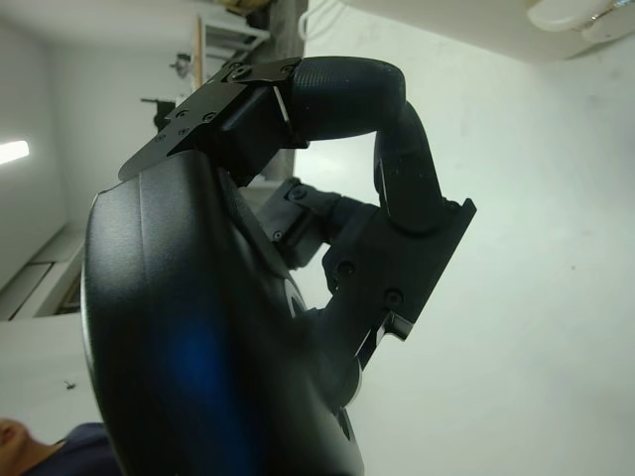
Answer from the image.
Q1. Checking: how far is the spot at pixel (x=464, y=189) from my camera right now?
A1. 0.261 meters

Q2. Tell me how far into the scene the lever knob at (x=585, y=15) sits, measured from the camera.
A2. 0.134 meters

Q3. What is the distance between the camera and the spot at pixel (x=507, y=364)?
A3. 0.237 meters

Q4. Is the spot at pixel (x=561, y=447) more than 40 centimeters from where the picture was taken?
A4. no

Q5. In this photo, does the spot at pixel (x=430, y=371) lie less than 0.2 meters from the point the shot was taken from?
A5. no

